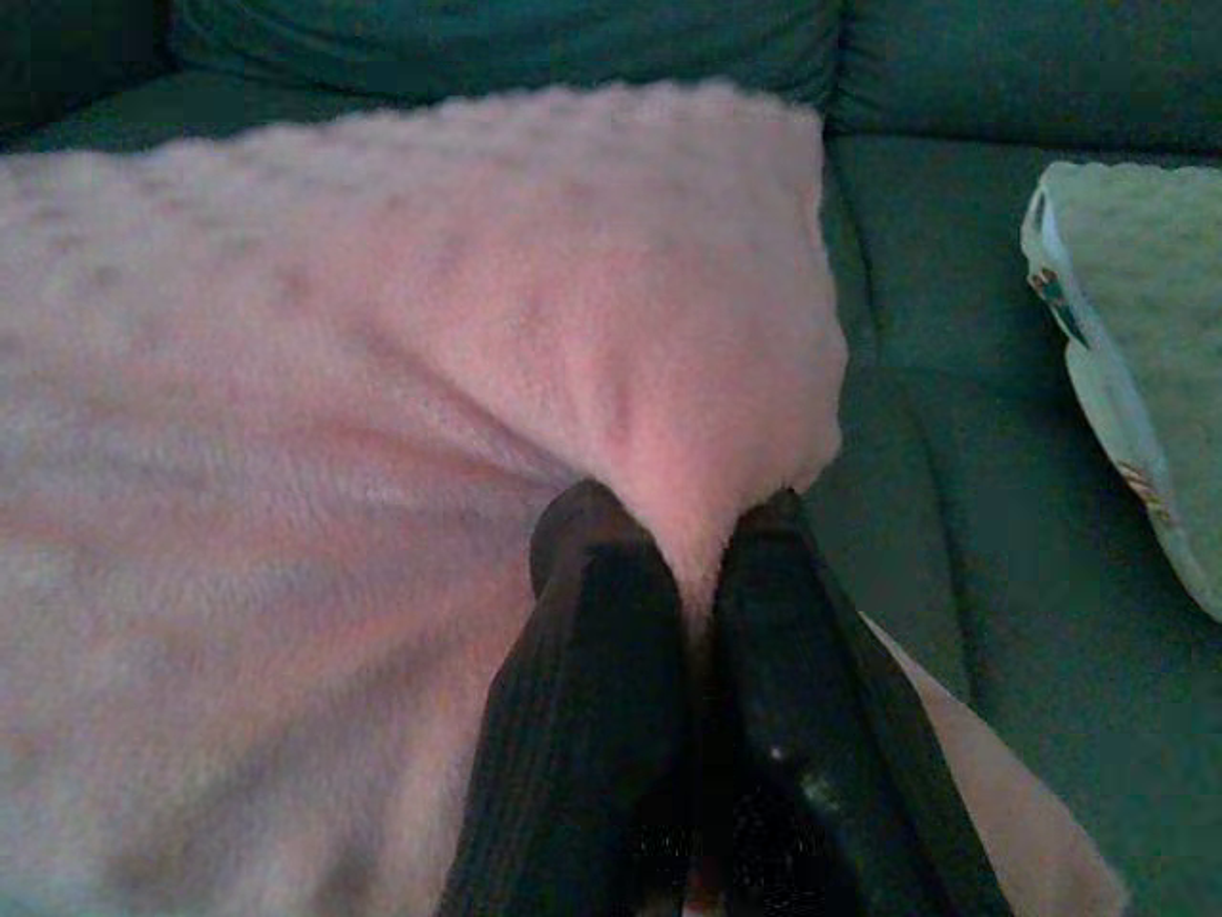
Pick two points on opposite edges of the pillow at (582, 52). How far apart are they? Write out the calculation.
Actual size ≈ 49.0 cm
Endpoints: (176, 52), (835, 52)
Size in pixels = 835 − 176 = 659 px
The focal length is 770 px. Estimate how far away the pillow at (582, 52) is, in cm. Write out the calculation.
Depth = focal length × actual size / size in pixels = 770 × 49.0 / 659 = 57.3 cm
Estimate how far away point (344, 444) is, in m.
0.103
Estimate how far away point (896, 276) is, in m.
0.435
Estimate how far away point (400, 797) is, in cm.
7.9
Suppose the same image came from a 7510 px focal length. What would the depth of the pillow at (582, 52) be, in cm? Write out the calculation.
Depth = focal length × actual size / size in pixels = 7510 × 49.0 / 659 = 558.4 cm
